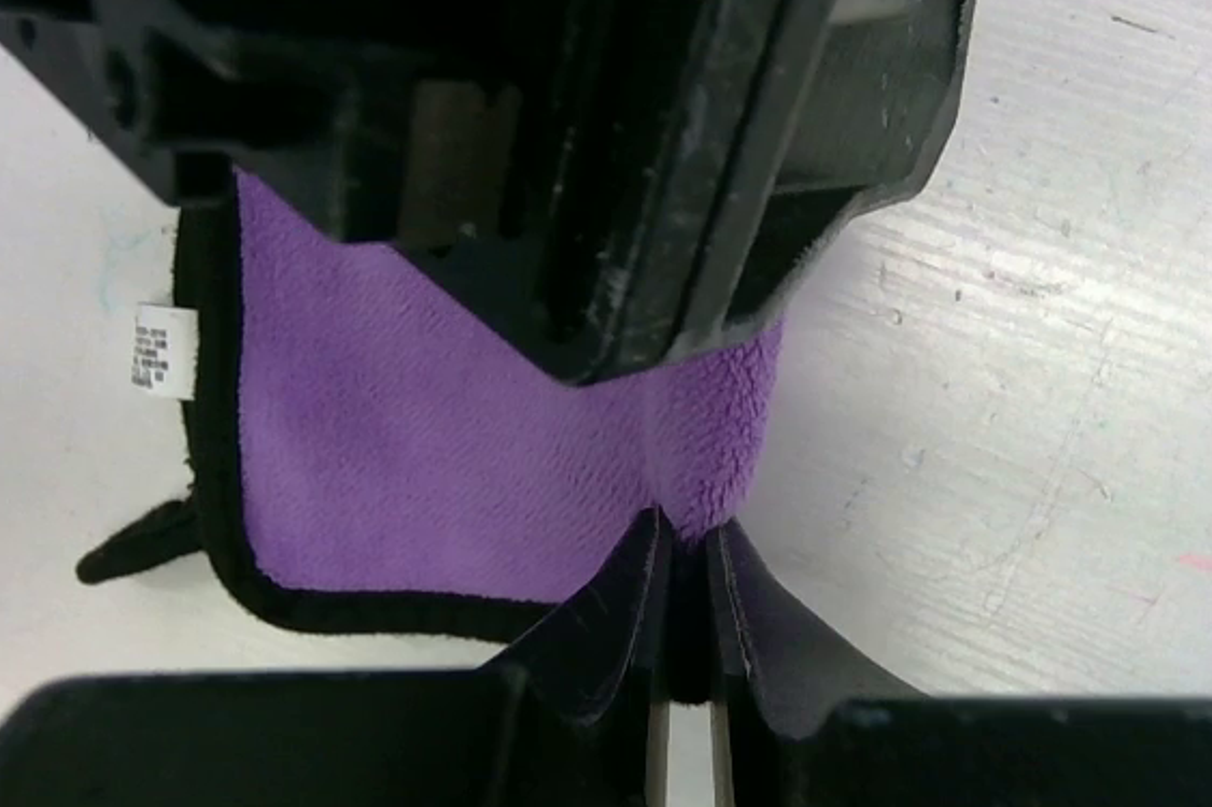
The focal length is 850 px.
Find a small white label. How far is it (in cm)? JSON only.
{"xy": [166, 332], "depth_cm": 19.0}
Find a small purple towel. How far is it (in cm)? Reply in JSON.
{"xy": [414, 459], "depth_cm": 18.3}
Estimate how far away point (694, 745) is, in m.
0.199
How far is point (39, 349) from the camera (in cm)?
21.1
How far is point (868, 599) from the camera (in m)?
0.191
